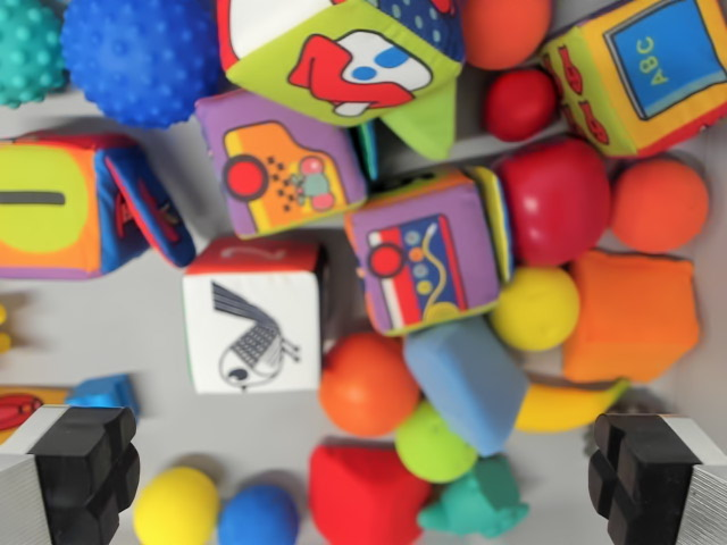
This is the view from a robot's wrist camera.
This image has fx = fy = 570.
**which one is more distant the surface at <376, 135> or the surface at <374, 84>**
surface at <376, 135>

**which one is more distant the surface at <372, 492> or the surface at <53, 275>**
surface at <372, 492>

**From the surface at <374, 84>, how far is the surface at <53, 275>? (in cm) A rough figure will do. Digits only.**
23

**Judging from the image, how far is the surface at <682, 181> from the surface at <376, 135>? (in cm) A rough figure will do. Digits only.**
20

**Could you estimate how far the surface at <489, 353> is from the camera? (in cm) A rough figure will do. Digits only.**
36

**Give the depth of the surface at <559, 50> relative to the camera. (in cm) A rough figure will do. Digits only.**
34

